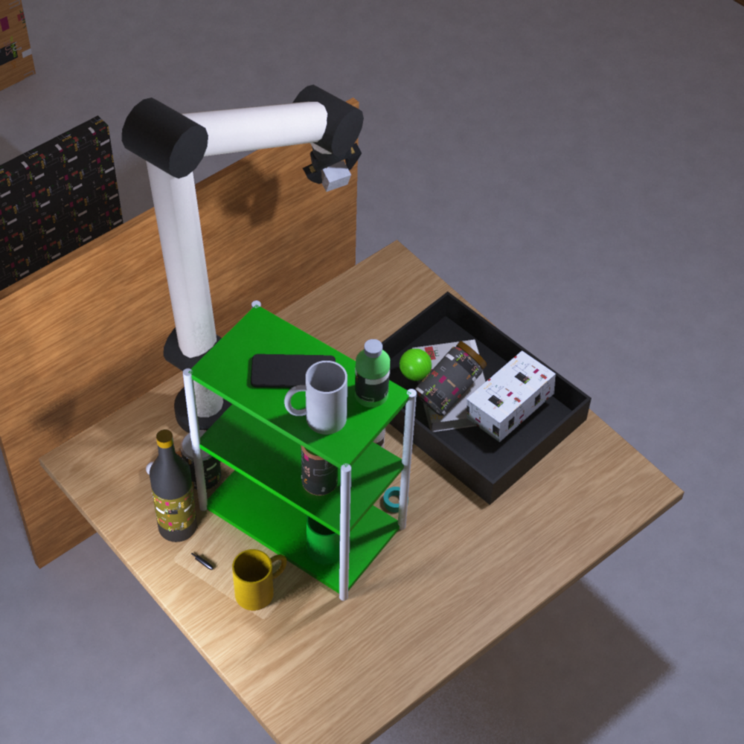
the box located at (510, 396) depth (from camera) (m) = 3.0
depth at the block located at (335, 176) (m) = 3.0
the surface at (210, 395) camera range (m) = 3.0
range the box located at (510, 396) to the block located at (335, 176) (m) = 0.6
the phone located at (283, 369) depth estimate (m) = 2.6
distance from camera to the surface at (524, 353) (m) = 3.1
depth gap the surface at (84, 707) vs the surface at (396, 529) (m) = 0.5
